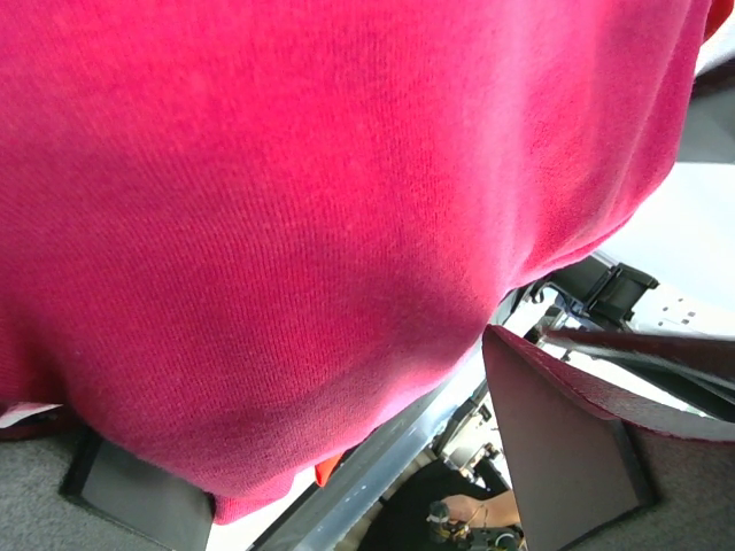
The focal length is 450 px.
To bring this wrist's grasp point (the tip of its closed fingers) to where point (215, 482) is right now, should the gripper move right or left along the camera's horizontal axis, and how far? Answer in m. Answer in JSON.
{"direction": "left", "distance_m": 0.028}

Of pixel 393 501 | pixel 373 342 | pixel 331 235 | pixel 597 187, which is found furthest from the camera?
pixel 393 501

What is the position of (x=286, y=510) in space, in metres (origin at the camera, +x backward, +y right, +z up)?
(-0.385, -0.068, -0.190)

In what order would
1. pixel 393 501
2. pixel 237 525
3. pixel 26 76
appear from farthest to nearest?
pixel 393 501, pixel 237 525, pixel 26 76

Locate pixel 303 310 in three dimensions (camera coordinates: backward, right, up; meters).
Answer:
(-0.078, -0.011, -0.004)

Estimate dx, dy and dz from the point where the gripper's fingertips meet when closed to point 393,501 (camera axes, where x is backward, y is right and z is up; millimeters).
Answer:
(-947, 70, -503)

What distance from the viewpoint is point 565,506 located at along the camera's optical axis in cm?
8.7

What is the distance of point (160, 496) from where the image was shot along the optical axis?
87 millimetres

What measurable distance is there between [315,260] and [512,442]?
79mm

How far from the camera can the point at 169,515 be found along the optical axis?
9.1 cm

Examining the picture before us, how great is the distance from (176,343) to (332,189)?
34mm

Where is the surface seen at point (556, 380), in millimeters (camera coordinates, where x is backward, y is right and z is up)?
(-93, 40, -19)

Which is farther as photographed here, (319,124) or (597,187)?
(597,187)

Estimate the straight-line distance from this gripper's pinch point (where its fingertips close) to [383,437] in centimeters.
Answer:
39.1

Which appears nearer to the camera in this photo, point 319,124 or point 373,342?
point 319,124

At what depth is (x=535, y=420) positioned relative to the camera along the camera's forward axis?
3.99 inches

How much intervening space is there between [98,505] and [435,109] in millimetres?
81

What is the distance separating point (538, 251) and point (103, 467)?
4.98 inches

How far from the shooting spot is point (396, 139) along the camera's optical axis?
7.3 cm

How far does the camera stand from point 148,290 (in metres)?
0.06

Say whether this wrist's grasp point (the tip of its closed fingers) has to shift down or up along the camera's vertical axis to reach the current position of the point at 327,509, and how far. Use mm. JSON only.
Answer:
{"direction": "down", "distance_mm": 232}

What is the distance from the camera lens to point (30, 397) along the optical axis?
0.07 m

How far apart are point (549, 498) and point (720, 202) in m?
0.85

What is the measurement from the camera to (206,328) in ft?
0.23

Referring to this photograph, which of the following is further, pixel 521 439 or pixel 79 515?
pixel 521 439

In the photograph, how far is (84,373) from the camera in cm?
6.4

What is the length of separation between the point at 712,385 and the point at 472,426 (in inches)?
44.12
